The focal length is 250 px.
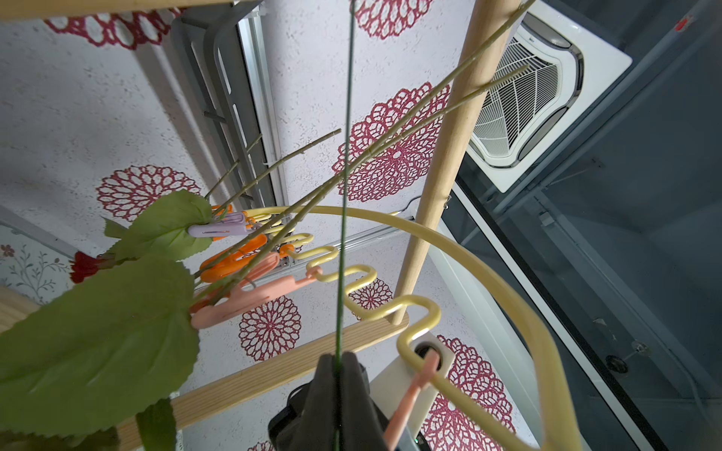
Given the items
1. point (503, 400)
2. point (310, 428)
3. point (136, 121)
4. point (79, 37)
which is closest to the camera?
point (310, 428)

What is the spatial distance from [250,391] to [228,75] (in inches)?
18.59

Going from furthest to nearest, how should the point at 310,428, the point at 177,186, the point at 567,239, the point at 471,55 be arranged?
1. the point at 567,239
2. the point at 177,186
3. the point at 471,55
4. the point at 310,428

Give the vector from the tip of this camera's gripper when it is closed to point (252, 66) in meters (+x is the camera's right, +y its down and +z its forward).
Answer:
(-0.127, -0.255, 0.255)

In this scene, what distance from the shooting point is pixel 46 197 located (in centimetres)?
42.0

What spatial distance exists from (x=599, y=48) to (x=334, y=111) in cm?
169.3

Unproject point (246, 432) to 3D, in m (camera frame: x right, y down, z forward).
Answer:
(-0.267, 0.539, 0.696)

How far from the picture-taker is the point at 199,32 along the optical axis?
0.807 feet

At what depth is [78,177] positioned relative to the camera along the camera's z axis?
1.369 ft

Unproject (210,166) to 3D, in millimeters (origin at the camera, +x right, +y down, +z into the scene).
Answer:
(-262, -106, 499)

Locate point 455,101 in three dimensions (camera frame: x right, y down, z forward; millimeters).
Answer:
(94, -97, 213)

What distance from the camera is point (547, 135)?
161.3 cm

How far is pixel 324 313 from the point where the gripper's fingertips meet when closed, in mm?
838

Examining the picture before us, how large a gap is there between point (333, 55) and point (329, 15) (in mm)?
54

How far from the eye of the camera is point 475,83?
0.196 m

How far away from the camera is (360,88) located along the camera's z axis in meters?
0.480

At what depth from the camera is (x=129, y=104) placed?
36.3 centimetres

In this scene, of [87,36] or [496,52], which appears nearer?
[496,52]

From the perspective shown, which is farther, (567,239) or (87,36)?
(567,239)

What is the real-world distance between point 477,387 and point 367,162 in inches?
29.83

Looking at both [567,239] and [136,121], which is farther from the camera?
[567,239]

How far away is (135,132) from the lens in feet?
1.303

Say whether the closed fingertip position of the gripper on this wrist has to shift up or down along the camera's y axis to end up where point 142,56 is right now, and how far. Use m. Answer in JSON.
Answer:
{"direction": "up", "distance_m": 0.253}

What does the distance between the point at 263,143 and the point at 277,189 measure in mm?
126

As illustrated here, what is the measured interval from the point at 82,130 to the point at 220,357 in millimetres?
684

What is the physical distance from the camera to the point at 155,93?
36.5cm

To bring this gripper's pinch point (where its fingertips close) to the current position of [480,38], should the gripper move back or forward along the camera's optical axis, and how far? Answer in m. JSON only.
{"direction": "forward", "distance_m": 0.077}
